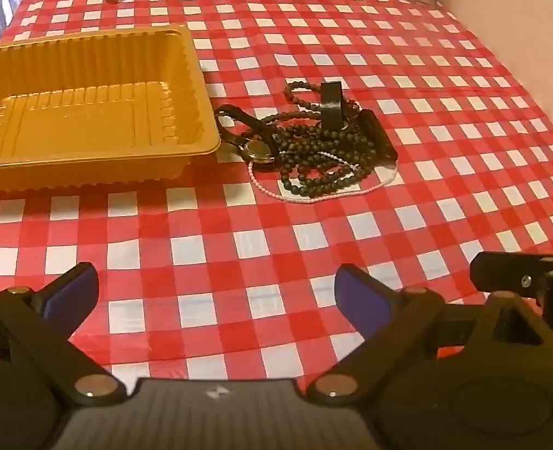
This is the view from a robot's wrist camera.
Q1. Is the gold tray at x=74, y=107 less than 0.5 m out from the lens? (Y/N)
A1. Y

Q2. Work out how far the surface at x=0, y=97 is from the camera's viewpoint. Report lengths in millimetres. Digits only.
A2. 392

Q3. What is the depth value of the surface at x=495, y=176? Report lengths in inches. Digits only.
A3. 18

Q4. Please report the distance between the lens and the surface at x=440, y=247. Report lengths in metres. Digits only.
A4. 0.38

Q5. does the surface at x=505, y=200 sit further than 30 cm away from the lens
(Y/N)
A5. Y

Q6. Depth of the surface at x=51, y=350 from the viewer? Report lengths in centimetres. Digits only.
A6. 6

